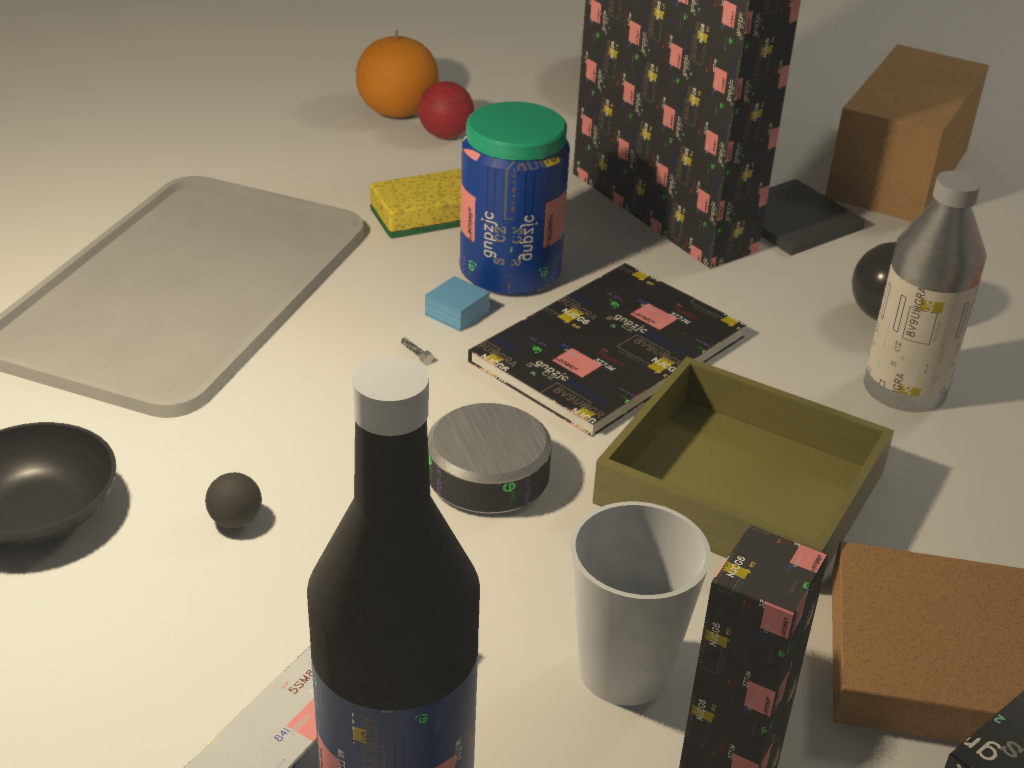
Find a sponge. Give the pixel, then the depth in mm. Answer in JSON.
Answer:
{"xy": [417, 203], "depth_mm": 1203}

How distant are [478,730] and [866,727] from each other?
222 millimetres

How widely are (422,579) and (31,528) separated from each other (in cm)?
41.9

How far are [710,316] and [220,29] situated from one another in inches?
29.79

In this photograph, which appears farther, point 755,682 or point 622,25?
point 622,25

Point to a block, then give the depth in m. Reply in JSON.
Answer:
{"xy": [457, 303], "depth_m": 1.091}

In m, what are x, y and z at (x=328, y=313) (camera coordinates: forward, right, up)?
(1.107, -0.148, 0.057)

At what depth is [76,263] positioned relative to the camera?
3.729ft

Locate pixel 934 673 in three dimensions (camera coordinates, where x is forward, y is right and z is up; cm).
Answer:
(78.4, 24.1, -16.5)

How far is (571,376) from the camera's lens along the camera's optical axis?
1.030 m

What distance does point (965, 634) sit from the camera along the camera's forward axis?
81.0 centimetres

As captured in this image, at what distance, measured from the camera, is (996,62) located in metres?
1.572

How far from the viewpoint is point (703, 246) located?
1.182 metres

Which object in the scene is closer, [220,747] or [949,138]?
[220,747]

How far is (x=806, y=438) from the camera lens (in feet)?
3.236

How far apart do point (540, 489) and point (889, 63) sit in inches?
25.56

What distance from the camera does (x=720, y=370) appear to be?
100.0cm

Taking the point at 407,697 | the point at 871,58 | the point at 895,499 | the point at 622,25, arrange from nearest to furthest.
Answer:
the point at 407,697
the point at 895,499
the point at 622,25
the point at 871,58

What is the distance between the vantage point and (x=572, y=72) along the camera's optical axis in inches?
59.22
